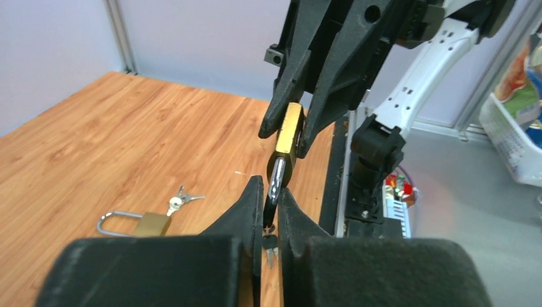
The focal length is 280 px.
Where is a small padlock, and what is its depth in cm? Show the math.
Location: (153, 225)
Endpoints: (97, 223), (169, 225)
Apparent size = √((169 - 97)² + (225 - 223)²) = 72 px
Physical size ≈ 12.4 cm
Depth = focal length · physical size / apparent size = 280 · 12.4 / 72 = 48.2 cm
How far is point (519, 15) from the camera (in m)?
0.574
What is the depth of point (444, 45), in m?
0.426
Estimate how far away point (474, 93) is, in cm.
68.8
